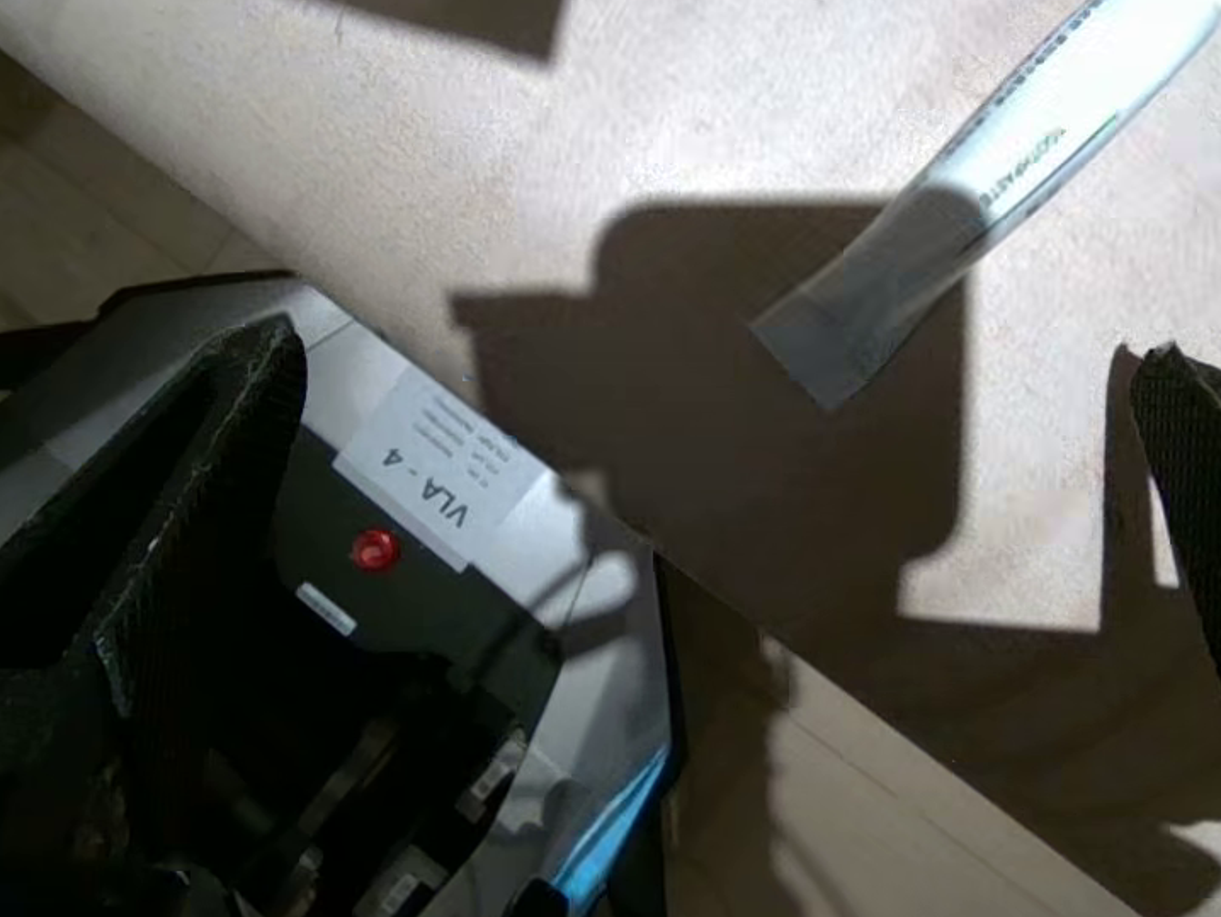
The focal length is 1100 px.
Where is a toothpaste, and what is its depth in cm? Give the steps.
Pixel: (1136, 31)
Endpoints: (989, 95), (1069, 177)
Apparent size = sqrt((1069 - 989)**2 + (177 - 95)**2) = 115 px
True size ~ 1.3 cm
Distance = focal length * true size / apparent size = 1100 * 1.3 / 115 = 12.4 cm
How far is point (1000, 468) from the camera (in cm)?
13.7
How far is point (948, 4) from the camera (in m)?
0.13
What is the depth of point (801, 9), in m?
0.13
